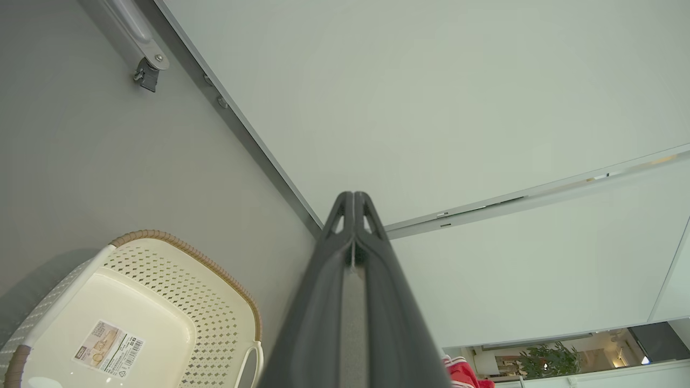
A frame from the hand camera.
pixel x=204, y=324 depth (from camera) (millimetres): 487
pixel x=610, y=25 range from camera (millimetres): 501
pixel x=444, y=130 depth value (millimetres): 685
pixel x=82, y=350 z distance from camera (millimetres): 347
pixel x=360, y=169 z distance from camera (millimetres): 785
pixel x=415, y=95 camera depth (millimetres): 637
